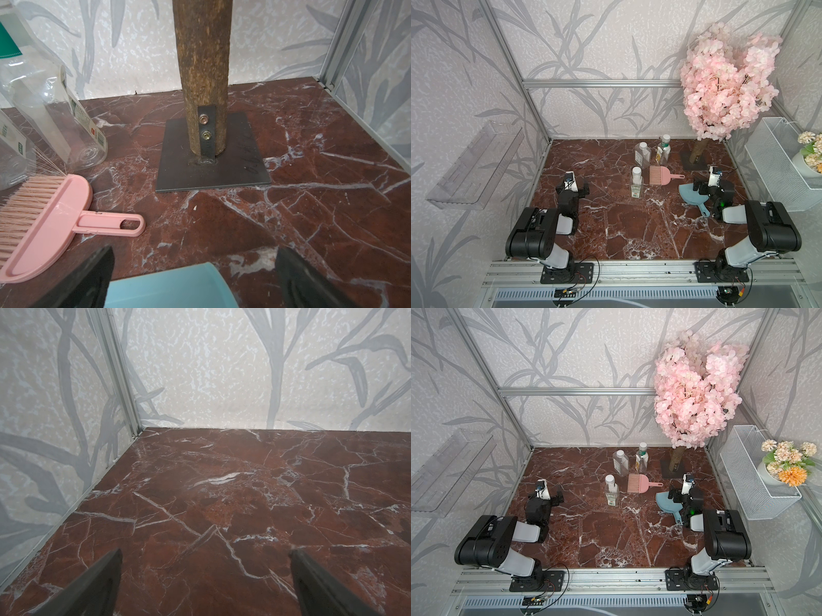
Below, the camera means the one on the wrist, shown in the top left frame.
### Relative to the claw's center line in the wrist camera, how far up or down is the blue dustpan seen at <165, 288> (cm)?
8 down

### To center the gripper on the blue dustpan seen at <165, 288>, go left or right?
left

